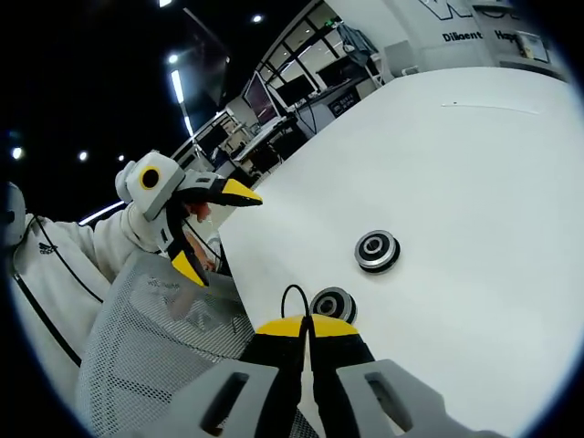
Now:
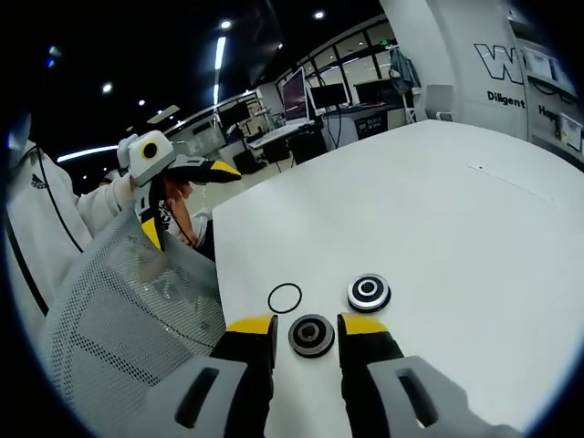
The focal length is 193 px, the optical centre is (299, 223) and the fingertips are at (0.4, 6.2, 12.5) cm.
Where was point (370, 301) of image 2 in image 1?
[379, 257]
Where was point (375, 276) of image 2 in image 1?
[378, 232]
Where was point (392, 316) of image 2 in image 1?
[407, 266]
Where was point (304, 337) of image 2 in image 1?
[323, 312]
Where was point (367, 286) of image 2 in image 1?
[372, 244]
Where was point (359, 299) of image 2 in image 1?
[368, 259]
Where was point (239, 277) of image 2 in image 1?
[257, 280]
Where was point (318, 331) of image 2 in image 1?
[336, 304]
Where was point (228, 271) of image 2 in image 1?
[245, 279]
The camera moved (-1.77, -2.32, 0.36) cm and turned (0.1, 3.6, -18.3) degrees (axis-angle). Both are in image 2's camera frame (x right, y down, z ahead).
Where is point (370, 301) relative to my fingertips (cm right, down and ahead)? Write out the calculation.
In image 1: (379, 257)
Lens distortion: too large to triangulate
Estimated depth ≈ 16.3 cm
Right of the camera ≈ 6.7 cm
Down from the camera ≈ 7.3 cm
From the fingertips = (right, down, depth) − fingertips = (6.7, 7.3, 16.3) − (0.4, 6.2, 12.5) = (6.3, 1.1, 3.8) cm
Between the fingers? no
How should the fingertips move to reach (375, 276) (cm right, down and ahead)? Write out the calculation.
In image 1: (378, 232)
Lens distortion: too large to triangulate
Estimated depth ≈ 18.3 cm
Right of the camera ≈ 7.8 cm
Down from the camera ≈ 5.4 cm
From the fingertips = (right, down, depth) − fingertips = (7.8, 5.4, 18.3) − (0.4, 6.2, 12.5) = (7.4, -0.8, 5.8) cm
Between the fingers? no
